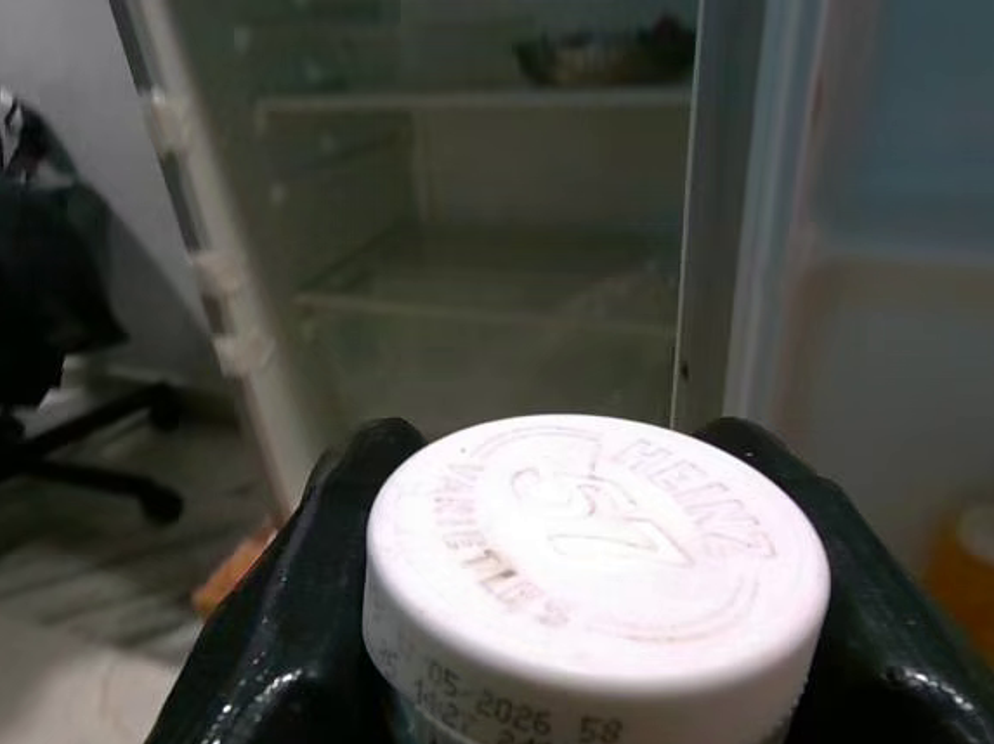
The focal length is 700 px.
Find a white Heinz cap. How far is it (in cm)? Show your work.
Position in the image: (594, 557)
Endpoints: (363, 623), (823, 623)
Apparent size = 823 - 363 = 460 px
Actual size ≈ 3.8 cm
Depth = focal length · actual size / apparent size = 700 · 3.8 / 460 = 5.8 cm
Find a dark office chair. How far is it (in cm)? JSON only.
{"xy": [25, 345], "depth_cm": 88.4}
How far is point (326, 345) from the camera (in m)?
0.714
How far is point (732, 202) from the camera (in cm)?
35.5
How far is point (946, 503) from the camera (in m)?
0.364
